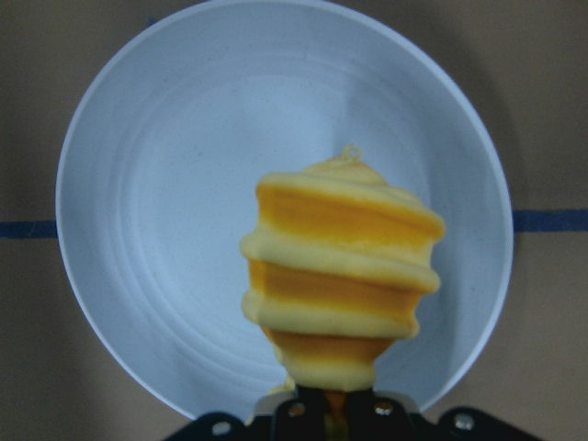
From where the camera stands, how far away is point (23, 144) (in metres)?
0.227

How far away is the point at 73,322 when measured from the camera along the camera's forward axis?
249mm

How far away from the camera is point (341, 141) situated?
7.39 inches

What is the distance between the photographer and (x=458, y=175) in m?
0.173

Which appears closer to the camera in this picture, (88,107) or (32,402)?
(88,107)

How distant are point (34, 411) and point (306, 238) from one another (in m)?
0.250

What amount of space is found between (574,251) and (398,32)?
0.392 feet

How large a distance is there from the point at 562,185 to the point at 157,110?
0.588 feet

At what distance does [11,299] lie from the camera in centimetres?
25.5

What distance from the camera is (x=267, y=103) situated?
19.0 centimetres

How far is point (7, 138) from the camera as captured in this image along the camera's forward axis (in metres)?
0.228

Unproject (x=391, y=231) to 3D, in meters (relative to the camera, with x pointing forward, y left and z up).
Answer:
(0.134, -0.030, -0.003)

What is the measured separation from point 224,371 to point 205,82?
5.74 inches

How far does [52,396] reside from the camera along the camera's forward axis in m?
0.266

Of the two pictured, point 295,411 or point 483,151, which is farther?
point 483,151

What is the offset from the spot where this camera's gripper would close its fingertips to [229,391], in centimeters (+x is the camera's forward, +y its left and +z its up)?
(6.2, 4.7, -3.1)

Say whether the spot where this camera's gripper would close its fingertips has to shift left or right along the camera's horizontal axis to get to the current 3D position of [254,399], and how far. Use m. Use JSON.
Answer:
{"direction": "left", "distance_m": 0.033}

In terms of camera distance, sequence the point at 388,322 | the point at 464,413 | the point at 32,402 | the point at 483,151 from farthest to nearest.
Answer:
the point at 32,402
the point at 483,151
the point at 388,322
the point at 464,413

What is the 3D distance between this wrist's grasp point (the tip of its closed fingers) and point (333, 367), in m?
0.036

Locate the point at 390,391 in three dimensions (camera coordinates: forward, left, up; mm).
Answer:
(128, -28, -51)

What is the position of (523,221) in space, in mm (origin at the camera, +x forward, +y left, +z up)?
(184, -98, 0)

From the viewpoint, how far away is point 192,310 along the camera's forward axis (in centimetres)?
22.6

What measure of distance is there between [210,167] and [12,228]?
131 mm

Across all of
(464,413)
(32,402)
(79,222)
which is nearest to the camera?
(464,413)

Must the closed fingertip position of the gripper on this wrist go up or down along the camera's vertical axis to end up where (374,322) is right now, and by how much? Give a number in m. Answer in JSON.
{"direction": "up", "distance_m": 0.027}

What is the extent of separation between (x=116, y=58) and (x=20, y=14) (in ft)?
0.259

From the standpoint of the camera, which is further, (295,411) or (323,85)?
(323,85)
